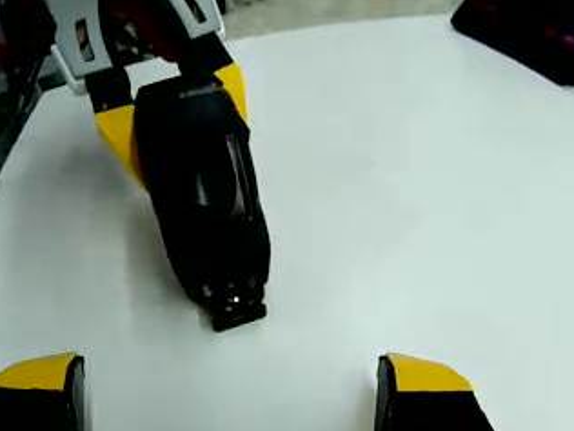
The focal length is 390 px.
The longest visible dimension of the tape measure located at 207,188 is 4.4 inches.
For the tape measure located at 207,188, the width is 1.7 inches.
Relative to the camera, the tape measure located at 207,188 sits at a depth of 5.9 inches.
